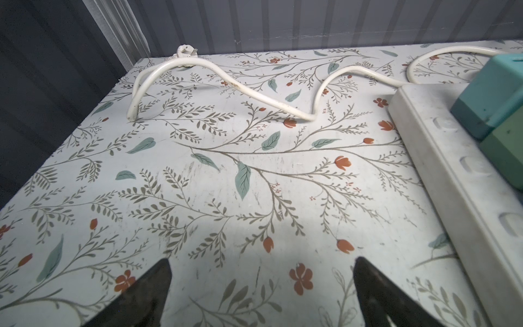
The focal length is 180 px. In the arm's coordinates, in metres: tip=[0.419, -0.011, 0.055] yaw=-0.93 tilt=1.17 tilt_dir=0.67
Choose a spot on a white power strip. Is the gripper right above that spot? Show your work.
White power strip: pixel (476, 202)
Spot straight below the gripper: (266, 281)
Error right in the image ~ 0.139 m
Error up in the image ~ 0.035 m
Image right, in the arm's axes = (cos(yaw), sin(yaw)) = (cos(-0.93), sin(-0.93)) = (0.598, -0.802)
Image up, in the arm's axes = (-sin(yaw), cos(yaw)) = (0.802, 0.598)
Move = error right * image right + error up * image up = 0.139 * (0.598, -0.802) + 0.035 * (0.802, 0.598) = (0.111, -0.091) m
Goal = tip + move = (0.419, -0.011) + (0.111, -0.091) = (0.530, -0.102) m
Distance to move = sqrt(0.111**2 + (-0.091)**2) = 0.144 m
Lined up (within 0.02 m)? 0.144 >= 0.02, so no
